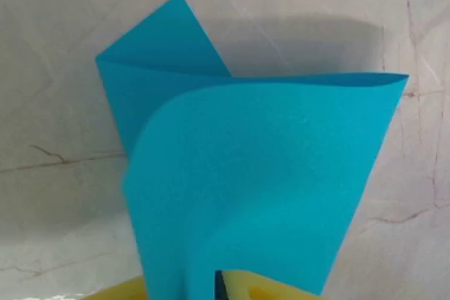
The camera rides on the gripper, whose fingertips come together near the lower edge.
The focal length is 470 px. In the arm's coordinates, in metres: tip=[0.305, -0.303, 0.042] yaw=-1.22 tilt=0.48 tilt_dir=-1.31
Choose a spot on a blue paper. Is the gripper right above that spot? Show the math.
Blue paper: pixel (248, 171)
Going straight down, the gripper lands at: (153, 222)
Offset right in the image ≈ 0.025 m
Offset up in the image ≈ 0.009 m
Image right, in the arm's axes = (cos(yaw), sin(yaw)) = (cos(-1.22), sin(-1.22)) = (0.344, -0.939)
Image up, in the arm's axes = (-sin(yaw), cos(yaw)) = (0.939, 0.344)
Move = offset right * image right + offset up * image up = 0.025 * (0.344, -0.939) + 0.009 * (0.939, 0.344) = (0.017, -0.020) m
Target = tip + move = (0.305, -0.303) + (0.017, -0.020) = (0.322, -0.323) m
Length of the move = sqrt(0.017^2 + (-0.020)^2) = 0.026 m
Lined up (within 0.02 m)? 0.026 >= 0.02, so no
